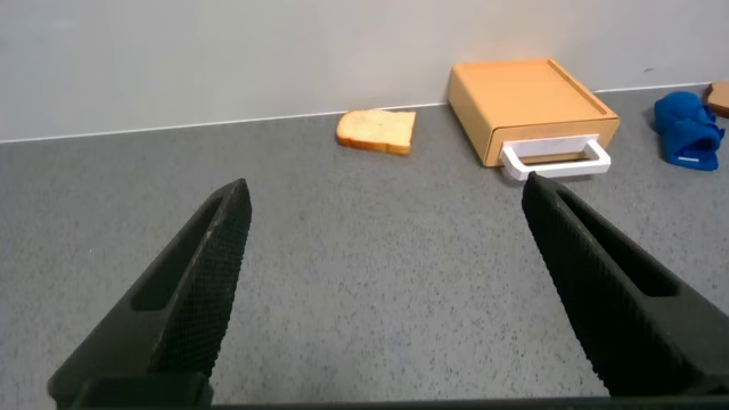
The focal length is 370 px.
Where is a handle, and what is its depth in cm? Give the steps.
Pixel: (581, 142)
Endpoints: (503, 162), (606, 152)
Apparent size = √((606 - 503)² + (162 - 152)²) = 103 px
Real size ≈ 11.0 cm
Depth = focal length · real size / apparent size = 370 · 11.0 / 103 = 39.5 cm
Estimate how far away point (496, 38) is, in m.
0.47
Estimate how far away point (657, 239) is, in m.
0.32
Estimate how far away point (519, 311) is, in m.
0.28
